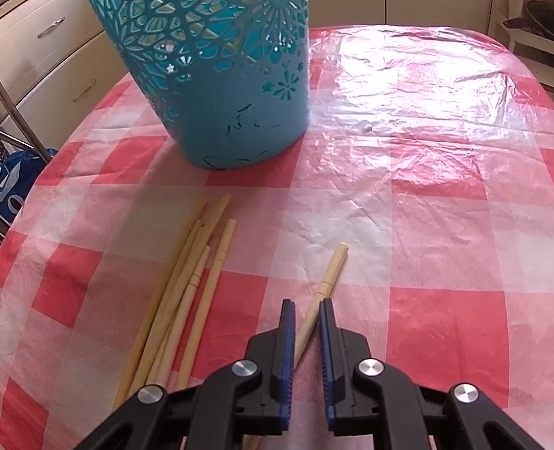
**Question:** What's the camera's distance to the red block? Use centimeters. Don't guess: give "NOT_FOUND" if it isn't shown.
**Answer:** NOT_FOUND

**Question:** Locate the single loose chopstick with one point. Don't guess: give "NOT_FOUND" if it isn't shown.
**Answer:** (328, 278)

